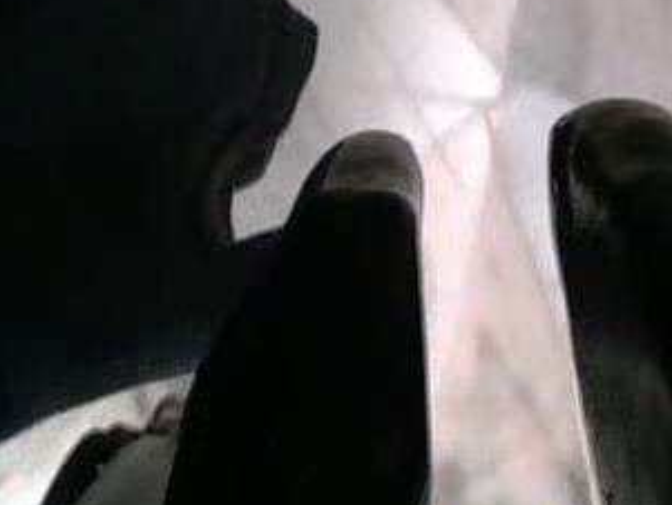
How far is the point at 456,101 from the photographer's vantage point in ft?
2.125

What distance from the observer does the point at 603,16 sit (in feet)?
2.095

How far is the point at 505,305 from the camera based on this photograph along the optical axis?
662mm

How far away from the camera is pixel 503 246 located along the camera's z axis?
658 millimetres

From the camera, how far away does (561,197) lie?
0.098m

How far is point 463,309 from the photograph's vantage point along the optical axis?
0.662m
